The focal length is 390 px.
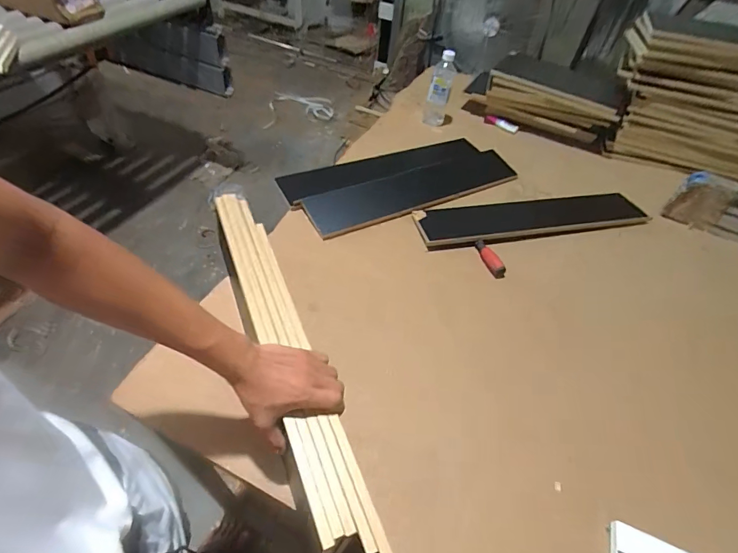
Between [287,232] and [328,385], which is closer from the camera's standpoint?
[328,385]

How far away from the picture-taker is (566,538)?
1.633ft

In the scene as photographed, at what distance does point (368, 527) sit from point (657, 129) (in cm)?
132.9

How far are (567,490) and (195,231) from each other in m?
1.949

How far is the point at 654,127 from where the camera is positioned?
3.788 ft

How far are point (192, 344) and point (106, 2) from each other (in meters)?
1.715

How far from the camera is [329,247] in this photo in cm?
83.5

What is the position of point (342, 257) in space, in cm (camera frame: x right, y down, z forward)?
(-5.6, -4.0, 82.0)

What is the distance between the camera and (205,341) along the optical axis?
431 mm

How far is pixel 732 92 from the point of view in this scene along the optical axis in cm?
104.4

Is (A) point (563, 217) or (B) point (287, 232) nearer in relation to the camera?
(B) point (287, 232)

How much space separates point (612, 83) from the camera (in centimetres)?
113.8

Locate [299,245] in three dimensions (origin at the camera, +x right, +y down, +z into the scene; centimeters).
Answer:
(-15.0, -6.6, 84.1)

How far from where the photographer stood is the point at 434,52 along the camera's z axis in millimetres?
2543

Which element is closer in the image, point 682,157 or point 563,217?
point 563,217

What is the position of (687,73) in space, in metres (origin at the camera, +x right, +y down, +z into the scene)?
(0.855, -0.547, 1.059)

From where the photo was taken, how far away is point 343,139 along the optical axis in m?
2.603

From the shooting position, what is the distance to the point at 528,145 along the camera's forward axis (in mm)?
1226

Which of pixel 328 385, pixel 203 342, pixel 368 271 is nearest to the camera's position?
pixel 203 342

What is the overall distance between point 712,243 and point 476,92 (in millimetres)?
764

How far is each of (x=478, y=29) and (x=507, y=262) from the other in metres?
1.699

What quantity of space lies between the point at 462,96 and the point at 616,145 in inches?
19.65

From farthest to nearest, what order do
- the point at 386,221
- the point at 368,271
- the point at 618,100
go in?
the point at 618,100 → the point at 386,221 → the point at 368,271
